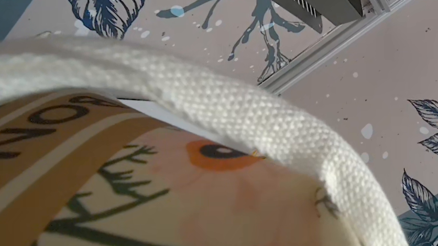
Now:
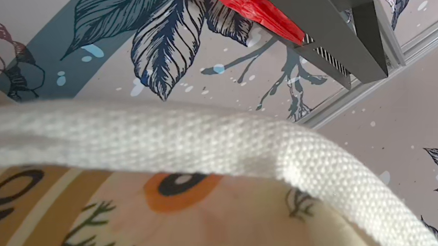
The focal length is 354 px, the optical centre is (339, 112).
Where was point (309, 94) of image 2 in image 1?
[287, 43]
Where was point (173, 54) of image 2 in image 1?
out of view
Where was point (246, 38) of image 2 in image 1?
out of view
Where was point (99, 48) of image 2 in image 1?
out of view
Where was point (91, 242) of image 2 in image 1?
moved
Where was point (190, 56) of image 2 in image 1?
out of view
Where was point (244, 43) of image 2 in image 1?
out of view
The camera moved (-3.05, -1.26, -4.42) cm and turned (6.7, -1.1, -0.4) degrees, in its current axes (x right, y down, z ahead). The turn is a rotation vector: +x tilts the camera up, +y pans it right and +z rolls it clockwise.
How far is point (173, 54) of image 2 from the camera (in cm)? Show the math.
In image 1: out of view, so can't triangulate
Depth by eye ≈ 51.1 cm
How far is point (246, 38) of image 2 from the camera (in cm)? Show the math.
In image 1: out of view, so can't triangulate
Depth by eye ≈ 57.0 cm
